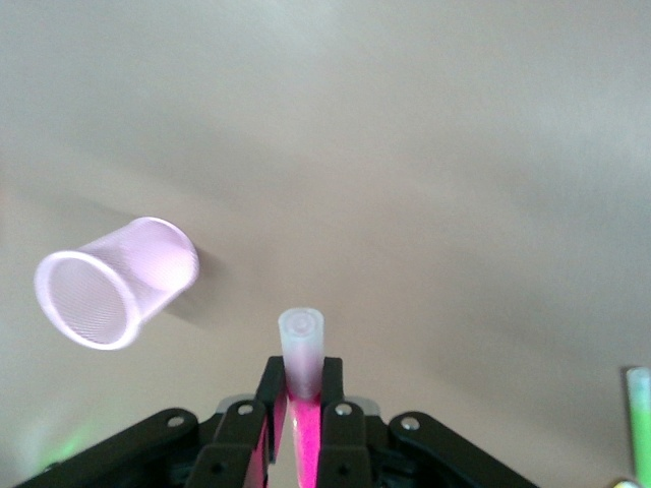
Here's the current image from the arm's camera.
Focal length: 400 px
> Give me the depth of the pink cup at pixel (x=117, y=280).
11.9 inches or so.
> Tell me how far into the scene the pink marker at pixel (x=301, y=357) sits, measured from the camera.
Somewhere near 5.7 inches.
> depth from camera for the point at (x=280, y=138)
The point at (x=280, y=138) sits about 12.9 inches away.
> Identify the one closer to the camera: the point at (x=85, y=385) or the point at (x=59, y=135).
Looks like the point at (x=59, y=135).
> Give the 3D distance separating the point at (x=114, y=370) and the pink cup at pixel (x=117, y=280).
Around 9.8 inches, point to point.
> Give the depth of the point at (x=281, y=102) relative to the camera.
It's 12.5 inches away.
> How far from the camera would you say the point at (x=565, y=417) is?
The camera is 14.4 inches from the point at (x=565, y=417).
